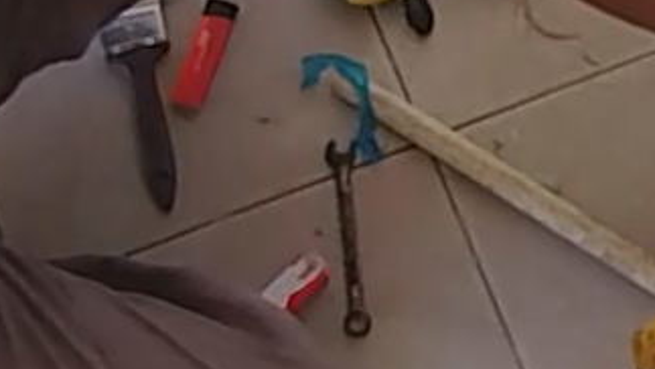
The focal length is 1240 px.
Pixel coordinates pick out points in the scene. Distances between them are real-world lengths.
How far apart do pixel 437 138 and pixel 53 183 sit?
0.931 feet

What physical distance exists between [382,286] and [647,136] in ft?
0.706

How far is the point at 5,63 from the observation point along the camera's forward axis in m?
0.620

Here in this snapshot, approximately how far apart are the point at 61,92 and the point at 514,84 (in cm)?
32.8

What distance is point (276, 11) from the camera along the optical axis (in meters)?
0.910

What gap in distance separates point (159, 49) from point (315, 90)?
0.381ft

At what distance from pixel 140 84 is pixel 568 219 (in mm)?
320

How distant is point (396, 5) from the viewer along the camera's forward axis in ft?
2.962

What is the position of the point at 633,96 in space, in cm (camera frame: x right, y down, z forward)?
(21.5, -6.2, 87.3)

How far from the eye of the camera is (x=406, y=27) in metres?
0.899

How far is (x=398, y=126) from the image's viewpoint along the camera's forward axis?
86.0cm

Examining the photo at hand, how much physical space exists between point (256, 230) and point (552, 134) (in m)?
0.220

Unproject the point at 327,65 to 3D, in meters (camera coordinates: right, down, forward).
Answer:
(0.000, -0.082, 0.867)

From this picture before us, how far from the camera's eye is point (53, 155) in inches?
36.06

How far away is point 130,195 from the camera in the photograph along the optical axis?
2.974 ft

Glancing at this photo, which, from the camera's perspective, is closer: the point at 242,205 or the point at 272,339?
the point at 272,339

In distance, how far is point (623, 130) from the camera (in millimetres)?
875

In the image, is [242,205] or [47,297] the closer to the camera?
[47,297]

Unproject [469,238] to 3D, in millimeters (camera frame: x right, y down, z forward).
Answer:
(99, 38, 866)

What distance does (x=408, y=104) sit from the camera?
2.836 feet
